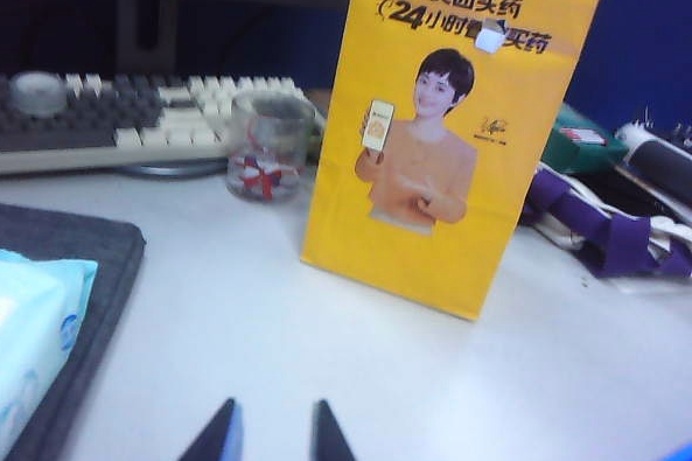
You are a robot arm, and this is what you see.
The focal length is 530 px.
**Question:** does the bag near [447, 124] fall within 730 mm of gripper tips
Write 1 for yes and 0 for no.
**Answer:** 1

